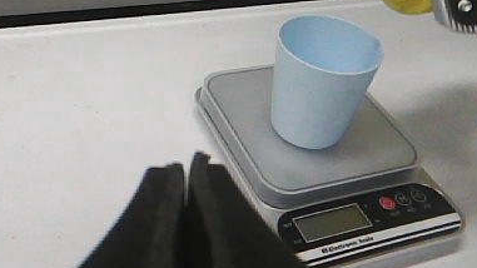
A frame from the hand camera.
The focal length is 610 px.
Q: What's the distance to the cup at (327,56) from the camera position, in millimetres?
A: 476 mm, roughly.
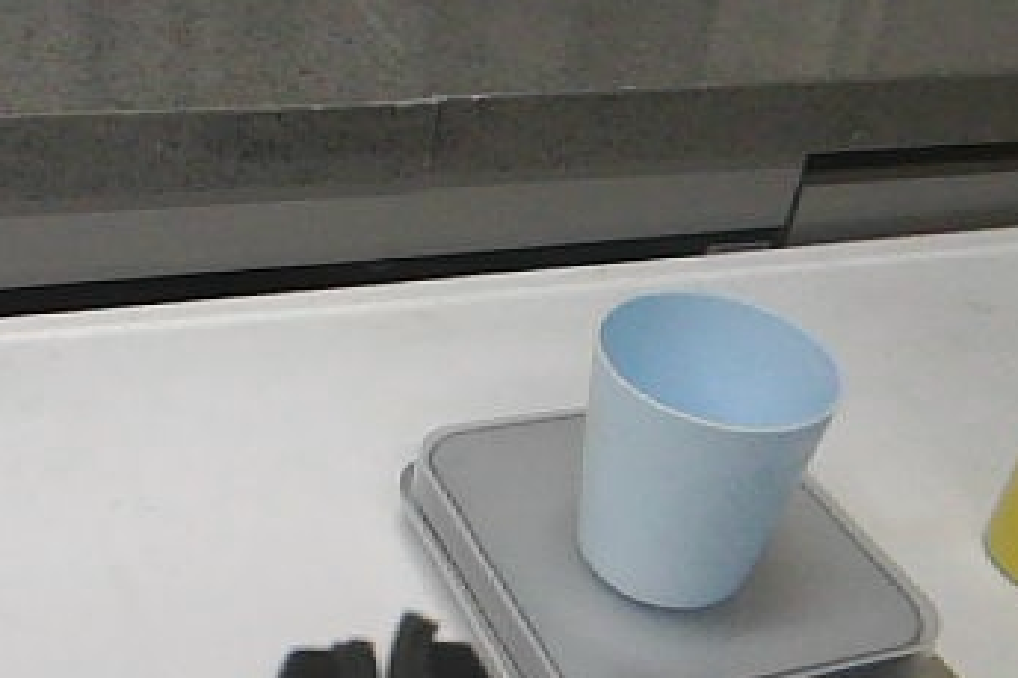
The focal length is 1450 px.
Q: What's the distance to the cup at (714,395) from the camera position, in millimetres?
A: 476 mm, roughly.
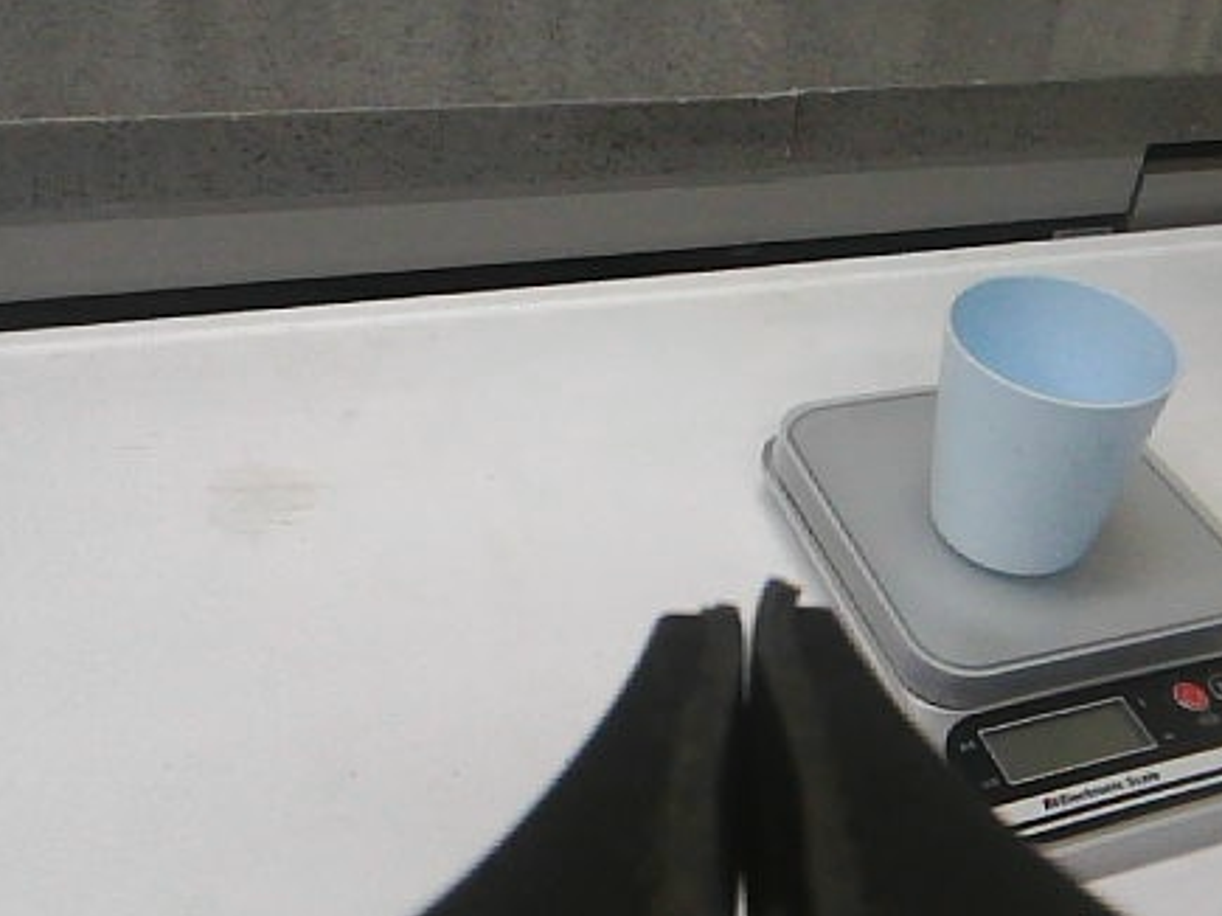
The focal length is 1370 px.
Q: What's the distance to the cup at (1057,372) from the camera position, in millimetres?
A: 476 mm, roughly.
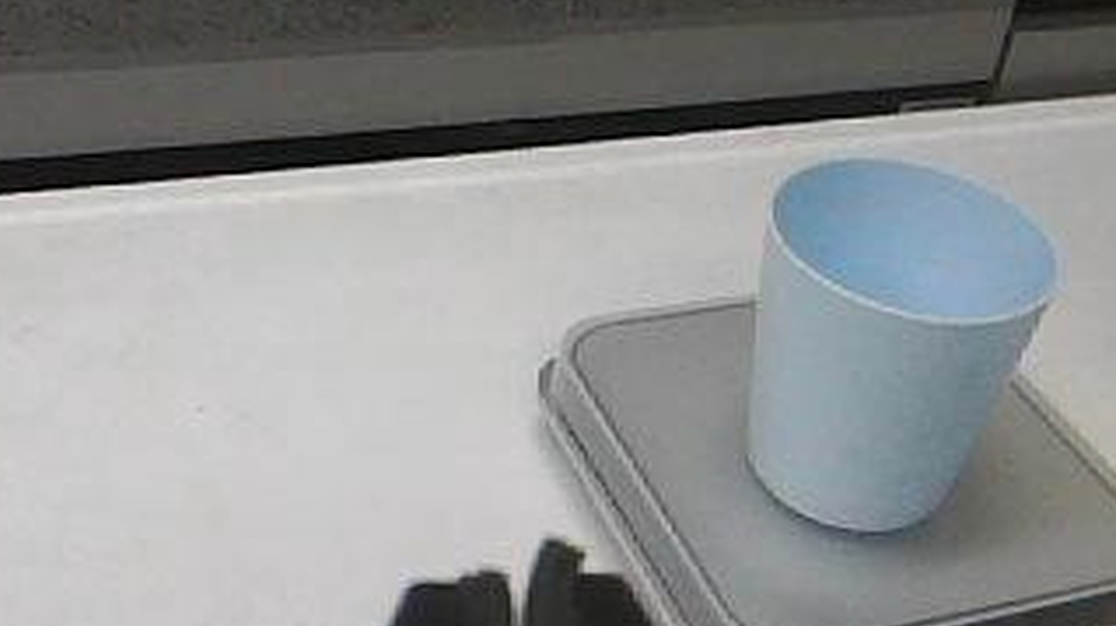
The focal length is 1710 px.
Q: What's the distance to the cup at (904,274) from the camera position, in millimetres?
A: 476 mm, roughly.
